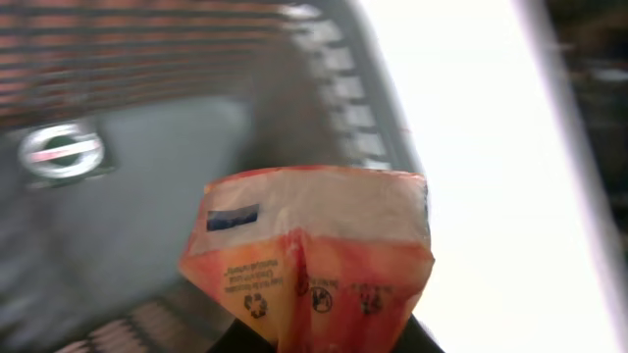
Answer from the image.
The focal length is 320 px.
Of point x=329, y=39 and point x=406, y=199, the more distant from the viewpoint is point x=329, y=39.
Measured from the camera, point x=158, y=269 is 39.1 cm away.
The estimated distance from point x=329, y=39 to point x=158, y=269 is 33.9 cm.
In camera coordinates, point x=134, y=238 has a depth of 38.4 cm.
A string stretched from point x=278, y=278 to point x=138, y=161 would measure 40.2 cm.
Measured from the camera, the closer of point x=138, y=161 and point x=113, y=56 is point x=113, y=56.
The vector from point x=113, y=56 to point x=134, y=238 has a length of 21.3 cm.
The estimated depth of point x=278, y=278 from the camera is 6.9 cm.
